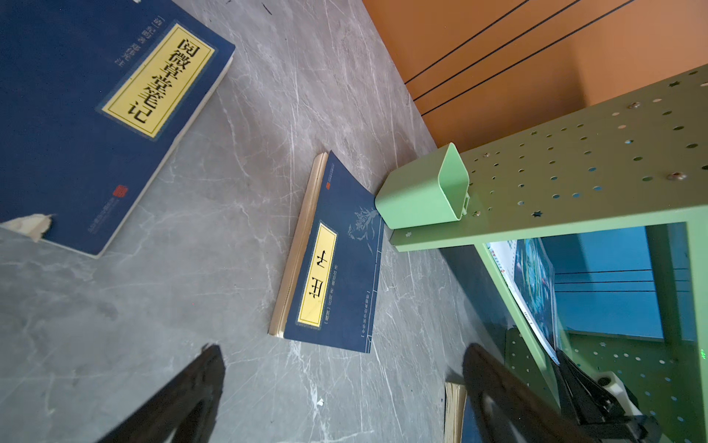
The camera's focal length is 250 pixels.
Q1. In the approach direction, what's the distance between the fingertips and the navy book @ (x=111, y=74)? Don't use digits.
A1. one hundred thirty-one millimetres

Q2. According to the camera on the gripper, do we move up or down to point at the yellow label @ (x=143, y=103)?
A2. up

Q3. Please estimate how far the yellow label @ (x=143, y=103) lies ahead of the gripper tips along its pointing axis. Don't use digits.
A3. one hundred thirty millimetres

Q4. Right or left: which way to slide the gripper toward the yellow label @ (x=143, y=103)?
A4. left

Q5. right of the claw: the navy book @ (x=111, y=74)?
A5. no

